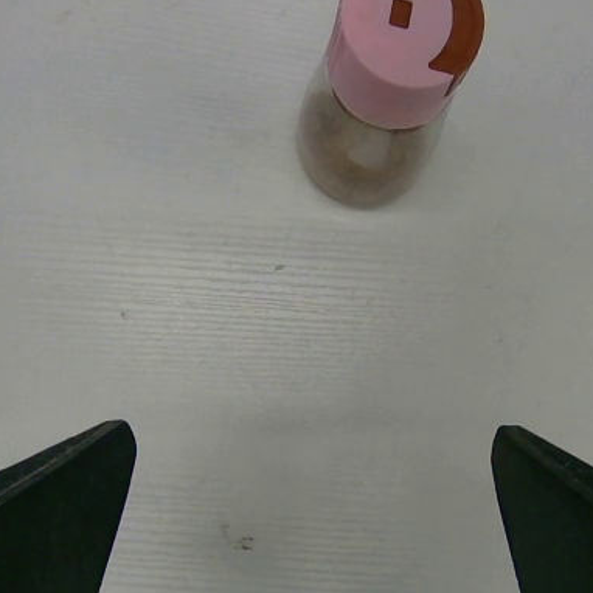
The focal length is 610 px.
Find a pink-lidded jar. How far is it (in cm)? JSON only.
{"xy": [405, 42], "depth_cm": 18.5}
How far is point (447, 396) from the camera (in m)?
0.29
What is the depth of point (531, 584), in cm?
12.2
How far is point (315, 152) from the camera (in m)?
0.27
